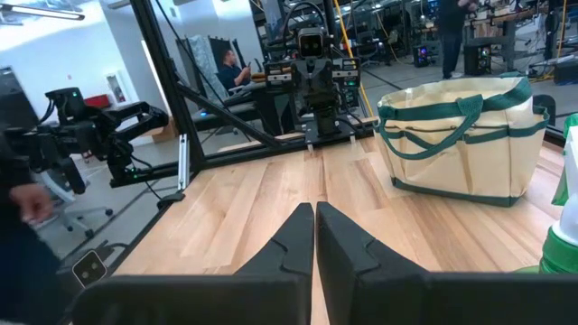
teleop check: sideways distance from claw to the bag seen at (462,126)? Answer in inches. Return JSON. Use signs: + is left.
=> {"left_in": -7.7}
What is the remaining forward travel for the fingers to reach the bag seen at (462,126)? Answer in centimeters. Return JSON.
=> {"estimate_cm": 23.8}
